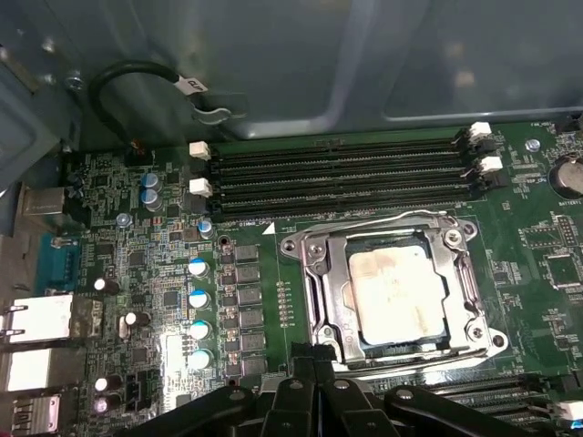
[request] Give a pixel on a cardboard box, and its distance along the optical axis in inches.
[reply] not found
[request] Locate the cpu and estimate the distance from the camera (inches).
[reply] 401,296, 7 inches
